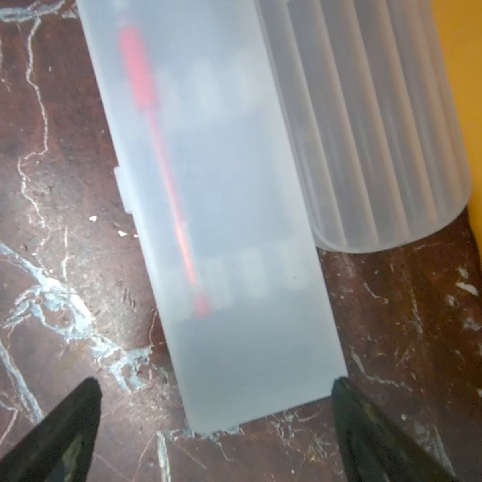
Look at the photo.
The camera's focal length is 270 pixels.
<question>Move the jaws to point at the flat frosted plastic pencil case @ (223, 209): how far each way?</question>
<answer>Right 0.1 inches, up 1.8 inches</answer>
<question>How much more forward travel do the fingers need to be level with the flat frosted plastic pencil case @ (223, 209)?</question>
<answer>1.8 inches</answer>
